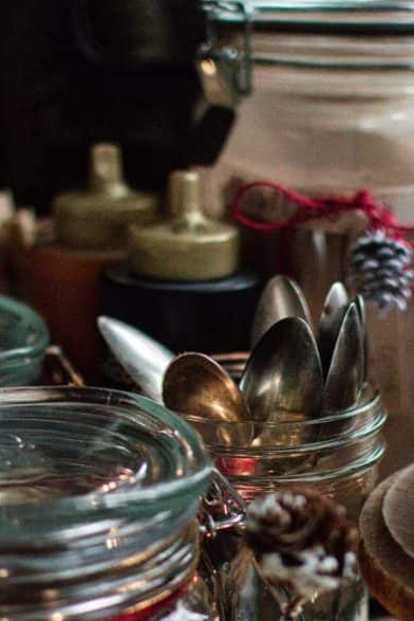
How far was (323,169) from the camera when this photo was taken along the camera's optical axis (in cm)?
72

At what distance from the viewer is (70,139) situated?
1.11m

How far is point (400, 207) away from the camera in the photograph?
68 centimetres

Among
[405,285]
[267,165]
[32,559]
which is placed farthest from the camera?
[267,165]

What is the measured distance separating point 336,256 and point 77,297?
0.20 meters

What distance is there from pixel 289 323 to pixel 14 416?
129 millimetres

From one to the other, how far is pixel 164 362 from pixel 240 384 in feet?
0.19

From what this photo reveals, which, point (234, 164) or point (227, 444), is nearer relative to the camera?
point (227, 444)

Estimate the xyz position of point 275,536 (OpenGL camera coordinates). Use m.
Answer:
(0.02, -0.08, -0.43)

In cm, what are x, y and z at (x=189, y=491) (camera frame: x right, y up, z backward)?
(-1, -6, -43)

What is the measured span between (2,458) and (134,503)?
97 mm

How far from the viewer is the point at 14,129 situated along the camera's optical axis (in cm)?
116

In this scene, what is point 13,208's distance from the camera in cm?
126

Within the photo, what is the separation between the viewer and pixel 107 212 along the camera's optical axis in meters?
0.83

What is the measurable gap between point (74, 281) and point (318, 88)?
205 millimetres

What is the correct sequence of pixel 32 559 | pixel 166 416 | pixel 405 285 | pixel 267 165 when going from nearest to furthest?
pixel 32 559 < pixel 166 416 < pixel 405 285 < pixel 267 165

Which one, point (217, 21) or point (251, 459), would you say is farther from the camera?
point (217, 21)

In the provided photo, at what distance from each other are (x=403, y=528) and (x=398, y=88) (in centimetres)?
33

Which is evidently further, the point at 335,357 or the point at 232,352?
the point at 232,352

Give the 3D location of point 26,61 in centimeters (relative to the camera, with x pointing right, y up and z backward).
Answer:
(-16, 22, -110)

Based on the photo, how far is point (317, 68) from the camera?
0.73m

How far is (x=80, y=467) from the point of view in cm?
49

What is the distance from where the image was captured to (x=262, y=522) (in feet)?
1.42
